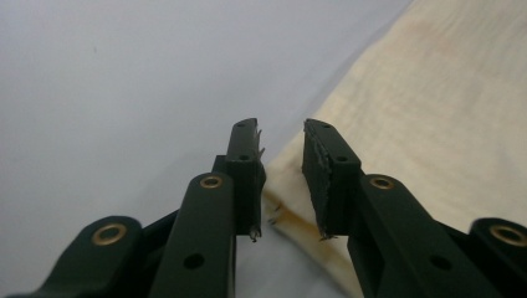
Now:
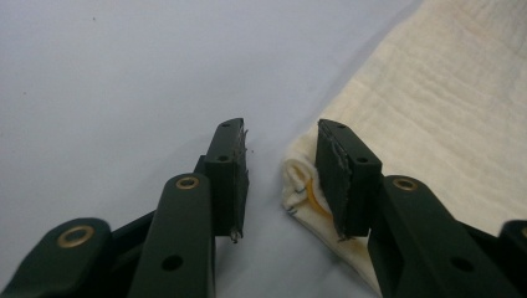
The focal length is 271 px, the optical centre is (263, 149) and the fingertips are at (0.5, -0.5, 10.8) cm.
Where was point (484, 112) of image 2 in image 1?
[447, 126]
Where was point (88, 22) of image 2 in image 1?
[90, 54]
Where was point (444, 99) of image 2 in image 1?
[412, 115]
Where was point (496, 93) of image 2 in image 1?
[459, 108]
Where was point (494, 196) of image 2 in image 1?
[454, 204]
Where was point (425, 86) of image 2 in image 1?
[395, 101]
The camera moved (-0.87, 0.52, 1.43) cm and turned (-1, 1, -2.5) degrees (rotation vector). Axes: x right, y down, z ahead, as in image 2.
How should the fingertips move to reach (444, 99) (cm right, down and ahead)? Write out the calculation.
In image 1: (412, 115)
Lens distortion: small
Corrected for the turn = (412, 115) rotated by (1, -1, 2.5) degrees = (408, 117)
Disparity in x = 408 - 444 = -36 px
Pixels from centre = 408 - 263 = 145 px
Depth = (focal length · move right - pixels from centre · move ahead) / disparity = (271 · (-0.87) - 145 · 1.43) / (-36) = (-235.77 - 207.35) / (-36) = -443.12 / (-36) = 12.3 cm
Right of the camera = (x - centre x) · depth / focal length = (444 - 263) · 12.3 / 271 = 8.2 cm
Down from the camera = (y - centre y) · depth / focal length = (99 - 149) · 12.3 / 271 = -2.3 cm
Offset = (right, down, depth) - fingertips = (8.2, -2.3, 12.3) - (0.5, -0.5, 10.8) = (7.7, -1.8, 1.5) cm
Between the fingers? no
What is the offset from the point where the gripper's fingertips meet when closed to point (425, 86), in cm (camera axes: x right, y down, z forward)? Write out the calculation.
In image 1: (395, 101)
Lens distortion: small
Corrected for the turn = (395, 101) rotated by (1, -1, 2.5) degrees = (392, 102)
Disparity in x = 392 - 425 = -33 px
Pixels from centre = 392 - 263 = 129 px
Depth = (focal length · move right - pixels from centre · move ahead) / disparity = (271 · (-0.87) - 129 · 1.43) / (-33) = (-235.77 - 184.47) / (-33) = -420.24 / (-33) = 12.7 cm
Right of the camera = (x - centre x) · depth / focal length = (425 - 263) · 12.7 / 271 = 7.6 cm
Down from the camera = (y - centre y) · depth / focal length = (86 - 149) · 12.7 / 271 = -3.0 cm
Offset = (right, down, depth) - fingertips = (7.6, -3.0, 12.7) - (0.5, -0.5, 10.8) = (7.1, -2.5, 1.9) cm
Between the fingers? no
